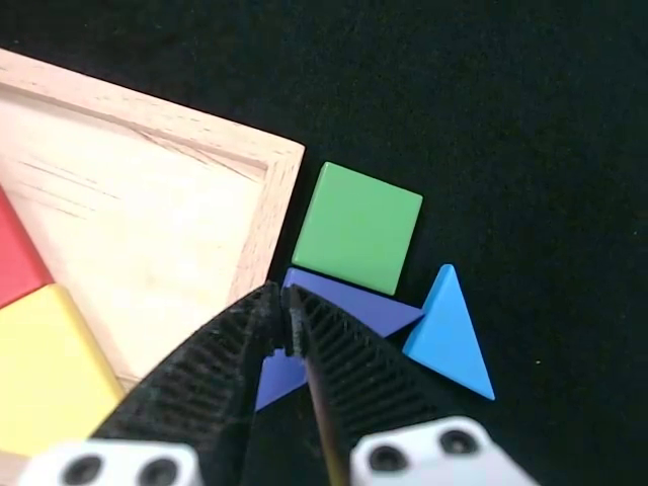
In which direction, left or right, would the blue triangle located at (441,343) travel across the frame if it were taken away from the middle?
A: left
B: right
B
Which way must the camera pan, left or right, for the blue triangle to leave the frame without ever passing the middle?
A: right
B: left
B
